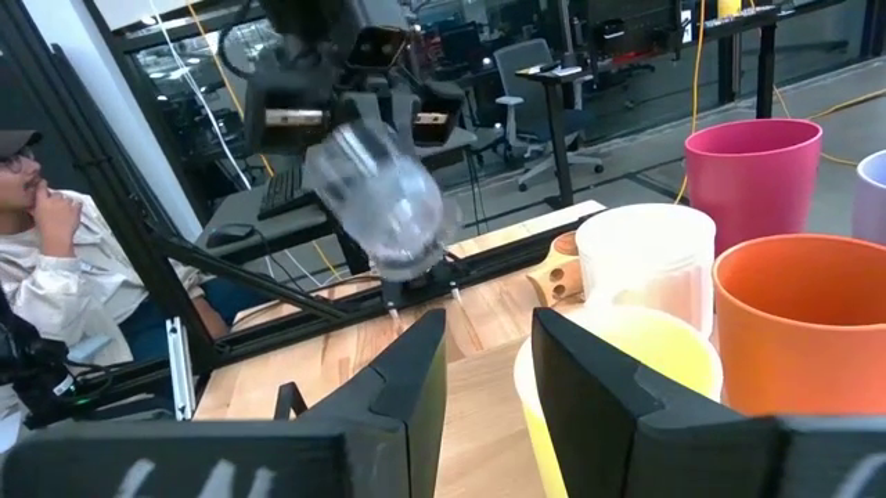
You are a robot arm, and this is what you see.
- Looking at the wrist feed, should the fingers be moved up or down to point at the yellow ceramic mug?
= down
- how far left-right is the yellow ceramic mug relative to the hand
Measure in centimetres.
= right by 8.6
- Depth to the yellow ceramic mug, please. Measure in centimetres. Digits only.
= 21.7
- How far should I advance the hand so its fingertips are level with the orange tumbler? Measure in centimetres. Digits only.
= 11.4
